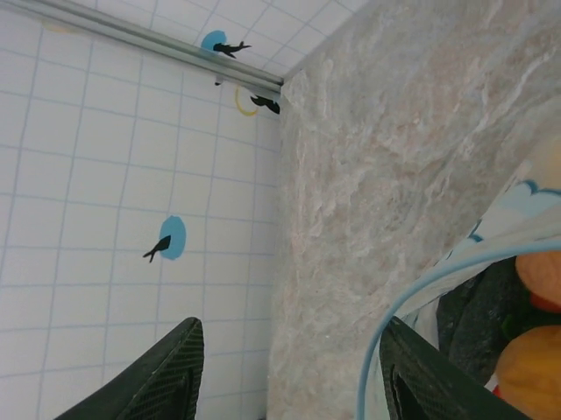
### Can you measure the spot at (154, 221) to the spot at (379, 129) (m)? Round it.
Roughly 0.43m

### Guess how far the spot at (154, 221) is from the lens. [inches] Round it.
Roughly 25in

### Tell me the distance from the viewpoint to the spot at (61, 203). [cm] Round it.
Roughly 57cm

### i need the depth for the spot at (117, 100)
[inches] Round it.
Roughly 25in

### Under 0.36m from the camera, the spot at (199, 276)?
No

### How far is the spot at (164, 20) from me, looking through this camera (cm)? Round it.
Roughly 63cm

